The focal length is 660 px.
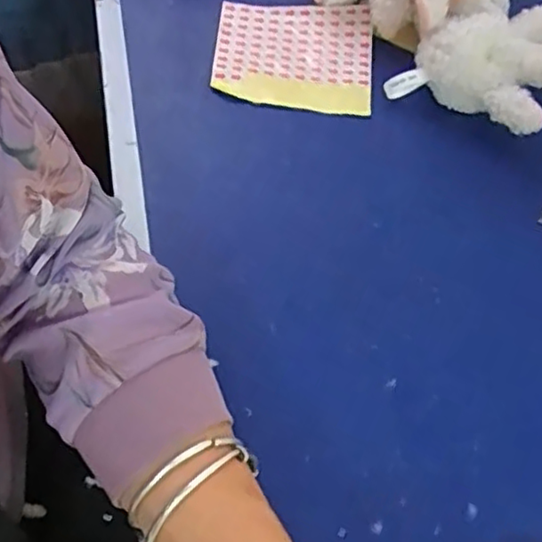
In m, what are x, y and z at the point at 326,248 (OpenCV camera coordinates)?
(0.037, -0.015, 0.440)

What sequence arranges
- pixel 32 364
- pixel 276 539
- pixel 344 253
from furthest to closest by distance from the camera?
1. pixel 344 253
2. pixel 32 364
3. pixel 276 539

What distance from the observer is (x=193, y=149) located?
0.459 meters

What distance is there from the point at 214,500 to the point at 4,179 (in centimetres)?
17.0

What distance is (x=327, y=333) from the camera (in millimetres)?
412

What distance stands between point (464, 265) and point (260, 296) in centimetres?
13.7

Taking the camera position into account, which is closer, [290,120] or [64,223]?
[64,223]

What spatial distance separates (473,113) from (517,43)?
0.185 ft

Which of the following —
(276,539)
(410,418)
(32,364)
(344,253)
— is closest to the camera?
(276,539)

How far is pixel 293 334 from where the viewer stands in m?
0.409

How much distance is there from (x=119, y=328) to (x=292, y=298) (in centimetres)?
13.0

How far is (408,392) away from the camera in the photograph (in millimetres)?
402

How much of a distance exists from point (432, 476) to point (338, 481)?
0.181 feet

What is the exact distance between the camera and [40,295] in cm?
32.6

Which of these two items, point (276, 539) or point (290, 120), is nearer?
point (276, 539)

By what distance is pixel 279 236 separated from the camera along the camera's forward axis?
0.439 m

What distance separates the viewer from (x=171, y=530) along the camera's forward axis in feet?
0.981

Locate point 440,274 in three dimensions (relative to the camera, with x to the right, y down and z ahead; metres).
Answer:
(0.112, 0.002, 0.436)

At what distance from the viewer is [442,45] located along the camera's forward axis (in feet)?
1.479

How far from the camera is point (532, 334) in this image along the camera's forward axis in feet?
1.374

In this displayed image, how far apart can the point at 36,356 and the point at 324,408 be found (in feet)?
0.540

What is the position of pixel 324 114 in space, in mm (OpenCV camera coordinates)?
(39, -115, 477)

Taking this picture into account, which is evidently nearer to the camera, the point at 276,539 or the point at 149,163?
the point at 276,539
